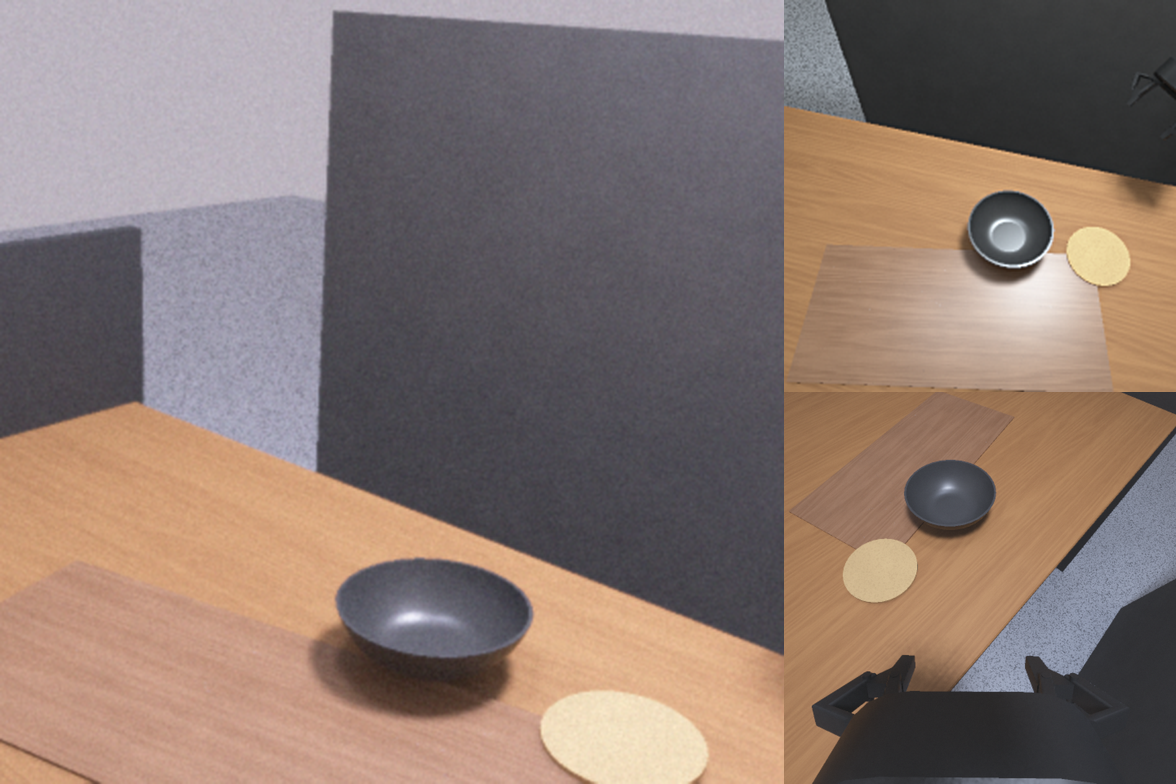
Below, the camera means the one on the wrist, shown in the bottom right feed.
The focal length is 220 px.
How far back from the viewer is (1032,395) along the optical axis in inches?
21.45

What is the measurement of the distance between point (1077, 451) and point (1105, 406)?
195 mm

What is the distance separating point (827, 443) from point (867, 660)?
441 millimetres

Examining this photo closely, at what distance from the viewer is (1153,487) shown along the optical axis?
1.49 metres

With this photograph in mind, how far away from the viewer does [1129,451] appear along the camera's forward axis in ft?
1.55

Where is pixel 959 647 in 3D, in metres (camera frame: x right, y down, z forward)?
(-0.026, 0.075, 0.282)

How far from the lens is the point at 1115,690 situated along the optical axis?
0.64 metres

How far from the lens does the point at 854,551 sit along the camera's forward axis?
1.058ft

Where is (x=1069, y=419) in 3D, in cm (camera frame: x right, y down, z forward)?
(19.6, -36.9, 50.9)

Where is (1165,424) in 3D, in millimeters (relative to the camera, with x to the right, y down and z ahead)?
(409, -361, 521)

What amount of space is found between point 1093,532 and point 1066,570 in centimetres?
31.2

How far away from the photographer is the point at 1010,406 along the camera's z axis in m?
0.52

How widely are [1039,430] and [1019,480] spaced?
0.534ft

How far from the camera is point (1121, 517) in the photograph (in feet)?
4.47

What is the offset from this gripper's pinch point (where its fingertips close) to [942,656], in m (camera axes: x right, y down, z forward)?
(-0.041, 0.038, 0.131)

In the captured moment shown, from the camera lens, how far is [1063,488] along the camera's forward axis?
0.41 m

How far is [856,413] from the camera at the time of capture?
478 mm

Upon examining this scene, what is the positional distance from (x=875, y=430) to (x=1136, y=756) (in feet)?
2.67

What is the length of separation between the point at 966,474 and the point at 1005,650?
2.545 ft
